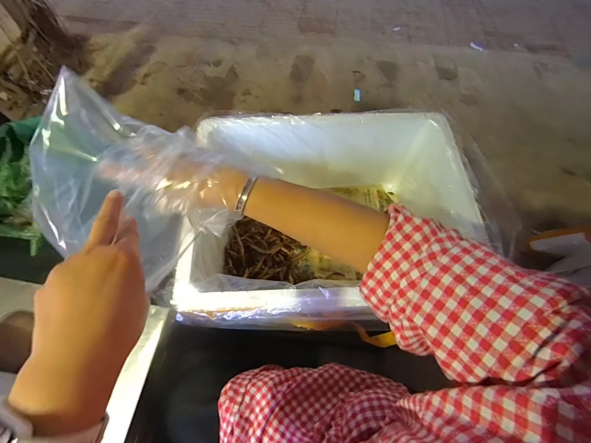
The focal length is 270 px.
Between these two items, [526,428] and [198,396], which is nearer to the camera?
[526,428]

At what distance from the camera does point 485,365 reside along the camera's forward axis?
0.19 m

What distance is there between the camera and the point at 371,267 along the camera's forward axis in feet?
0.89

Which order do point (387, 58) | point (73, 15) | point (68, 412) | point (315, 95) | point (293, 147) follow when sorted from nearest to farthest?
point (68, 412), point (293, 147), point (315, 95), point (387, 58), point (73, 15)

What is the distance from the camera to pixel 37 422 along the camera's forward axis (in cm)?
14.4

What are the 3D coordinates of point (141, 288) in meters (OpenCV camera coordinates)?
(-0.124, 0.054, 0.219)

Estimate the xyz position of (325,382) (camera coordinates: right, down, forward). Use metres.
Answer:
(0.052, 0.278, 0.472)

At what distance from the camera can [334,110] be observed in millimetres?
1417

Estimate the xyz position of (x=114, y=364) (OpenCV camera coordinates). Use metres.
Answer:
(-0.121, 0.095, 0.182)

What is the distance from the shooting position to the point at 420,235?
259 millimetres

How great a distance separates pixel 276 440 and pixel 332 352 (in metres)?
0.53

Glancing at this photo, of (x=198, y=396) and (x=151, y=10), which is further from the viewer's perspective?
(x=151, y=10)

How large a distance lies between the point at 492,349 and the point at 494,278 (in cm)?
5.1

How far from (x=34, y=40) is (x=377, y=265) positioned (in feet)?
6.66

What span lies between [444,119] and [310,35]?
60.12 inches

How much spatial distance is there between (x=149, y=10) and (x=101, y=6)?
0.37m

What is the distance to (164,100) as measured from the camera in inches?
55.22

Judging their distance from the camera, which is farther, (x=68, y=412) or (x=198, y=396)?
(x=198, y=396)

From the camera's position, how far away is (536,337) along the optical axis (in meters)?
0.18

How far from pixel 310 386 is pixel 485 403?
33.7 centimetres

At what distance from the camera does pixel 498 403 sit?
0.582ft

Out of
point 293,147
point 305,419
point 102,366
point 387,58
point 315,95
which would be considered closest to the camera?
point 102,366

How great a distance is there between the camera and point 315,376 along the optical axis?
0.47 meters
